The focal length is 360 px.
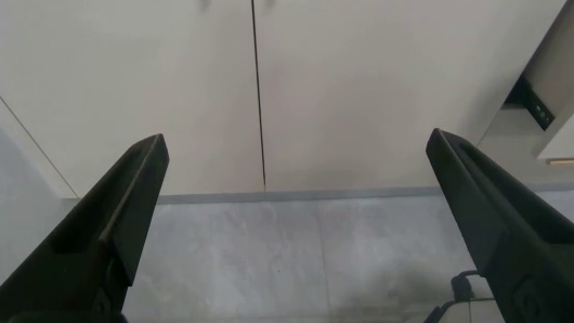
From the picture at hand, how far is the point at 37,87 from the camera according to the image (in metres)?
0.484

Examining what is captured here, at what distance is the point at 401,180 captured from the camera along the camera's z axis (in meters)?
0.737

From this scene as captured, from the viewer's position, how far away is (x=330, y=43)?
476 millimetres

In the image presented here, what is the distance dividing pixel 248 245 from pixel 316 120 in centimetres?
33.2

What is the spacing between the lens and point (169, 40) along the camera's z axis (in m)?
0.450

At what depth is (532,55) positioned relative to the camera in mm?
531

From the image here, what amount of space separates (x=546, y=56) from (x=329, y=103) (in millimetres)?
320

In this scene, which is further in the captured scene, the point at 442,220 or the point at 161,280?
the point at 442,220

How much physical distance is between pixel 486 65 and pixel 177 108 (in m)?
0.467

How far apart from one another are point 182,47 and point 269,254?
46.6 centimetres

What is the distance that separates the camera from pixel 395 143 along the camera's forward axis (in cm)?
64.9

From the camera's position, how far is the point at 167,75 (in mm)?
490

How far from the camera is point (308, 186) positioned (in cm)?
72.6

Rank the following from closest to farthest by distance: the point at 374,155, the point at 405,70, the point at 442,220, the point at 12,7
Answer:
the point at 12,7 < the point at 405,70 < the point at 374,155 < the point at 442,220

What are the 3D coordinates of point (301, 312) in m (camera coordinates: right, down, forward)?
(0.027, 0.289, 0.681)

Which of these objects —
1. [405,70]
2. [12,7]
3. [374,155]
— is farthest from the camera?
[374,155]

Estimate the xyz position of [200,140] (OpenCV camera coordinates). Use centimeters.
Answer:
(-14.7, -3.6, 59.5)

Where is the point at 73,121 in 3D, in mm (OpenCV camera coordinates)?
(-336, -62, 539)

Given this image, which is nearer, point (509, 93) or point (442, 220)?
point (509, 93)

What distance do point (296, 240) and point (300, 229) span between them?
0.029 metres

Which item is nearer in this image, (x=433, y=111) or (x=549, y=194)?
(x=433, y=111)

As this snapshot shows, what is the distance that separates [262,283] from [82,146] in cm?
42.0

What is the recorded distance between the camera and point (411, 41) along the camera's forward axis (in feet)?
1.594
